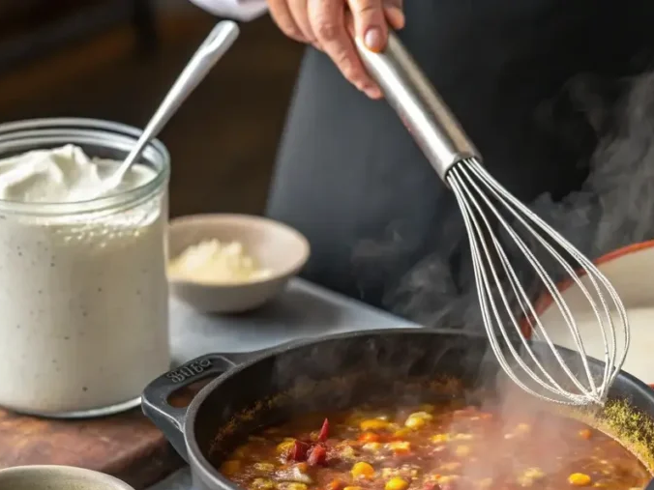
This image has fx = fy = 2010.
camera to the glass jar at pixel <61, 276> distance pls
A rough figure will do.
115 cm
